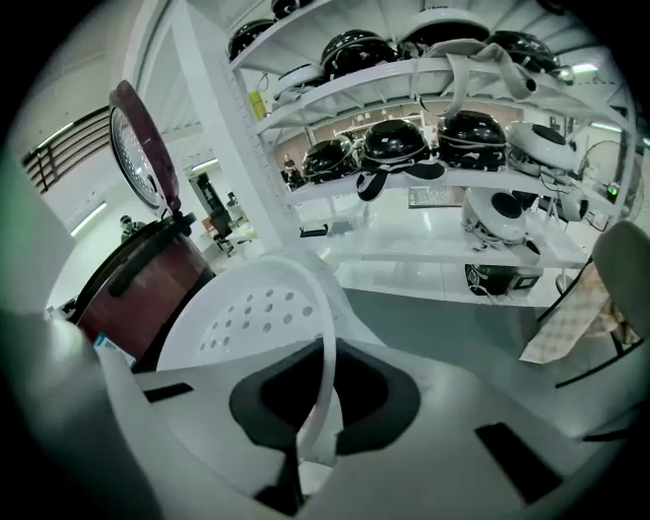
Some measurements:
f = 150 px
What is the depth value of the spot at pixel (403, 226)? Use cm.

98.8 cm

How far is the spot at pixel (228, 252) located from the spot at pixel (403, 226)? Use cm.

405.9 cm

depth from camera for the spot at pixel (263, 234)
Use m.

0.996 m

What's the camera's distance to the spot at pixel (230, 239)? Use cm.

166.7 cm

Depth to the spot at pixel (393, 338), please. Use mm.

896 mm

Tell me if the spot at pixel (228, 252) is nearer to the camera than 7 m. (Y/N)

Y

